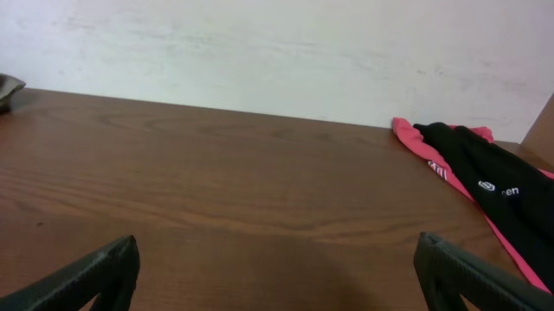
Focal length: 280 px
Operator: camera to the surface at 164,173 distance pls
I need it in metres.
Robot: 0.403 metres
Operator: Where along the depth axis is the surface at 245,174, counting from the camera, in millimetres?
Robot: 422 millimetres
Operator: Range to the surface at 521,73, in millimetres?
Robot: 547 millimetres
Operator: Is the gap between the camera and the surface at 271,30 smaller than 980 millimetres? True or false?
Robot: True
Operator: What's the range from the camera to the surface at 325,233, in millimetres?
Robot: 335 millimetres
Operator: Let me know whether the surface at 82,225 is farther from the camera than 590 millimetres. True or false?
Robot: False
